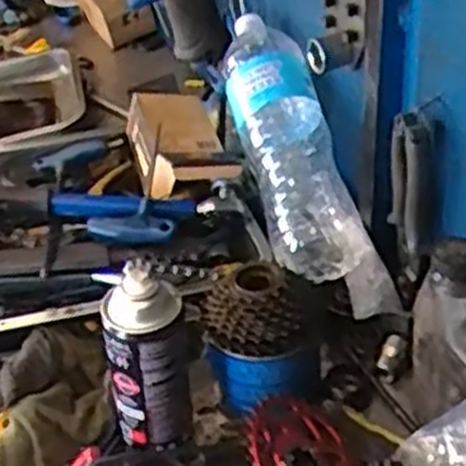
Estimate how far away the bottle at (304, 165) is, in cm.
88.5
